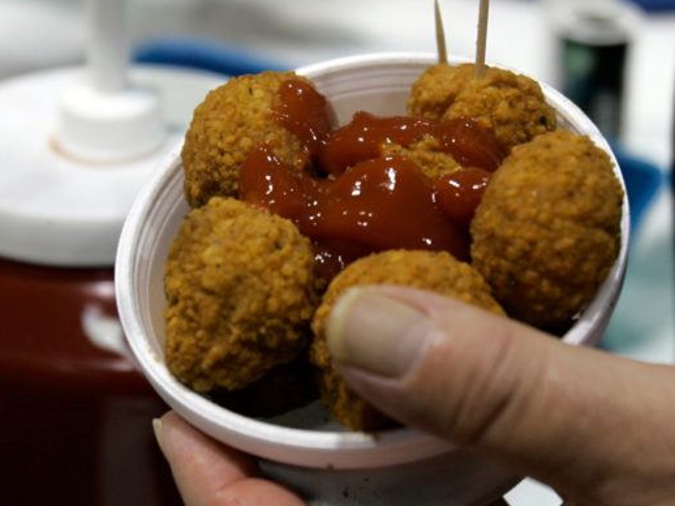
direct distance the surface at x=394, y=301–the surface at x=404, y=265 (inches)	1
the fried mushroom ball @ x=549, y=228 observed depth (inches)	12
sensor-to-surface at x=550, y=355 distance (inches)	11
3D distance between the surface at x=550, y=355 and the surface at x=554, y=308 (inches)	1
camera-to-surface at x=404, y=265 distance (inches)	12
depth of the surface at x=554, y=308 (inches)	13
